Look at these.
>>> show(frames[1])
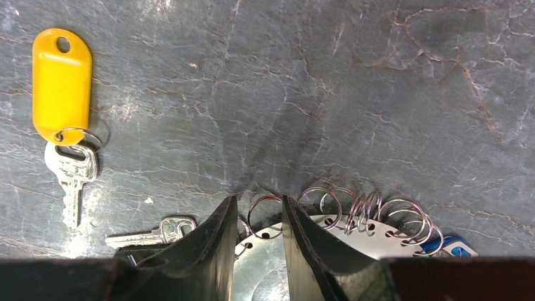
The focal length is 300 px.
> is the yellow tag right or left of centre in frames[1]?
Left.
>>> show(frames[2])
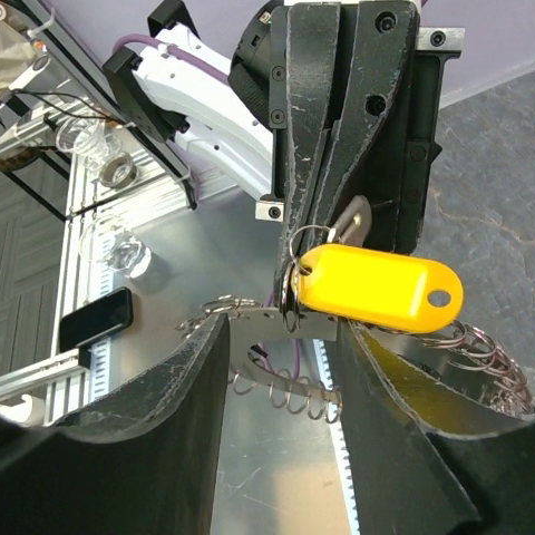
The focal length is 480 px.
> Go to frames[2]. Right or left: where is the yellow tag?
Right.
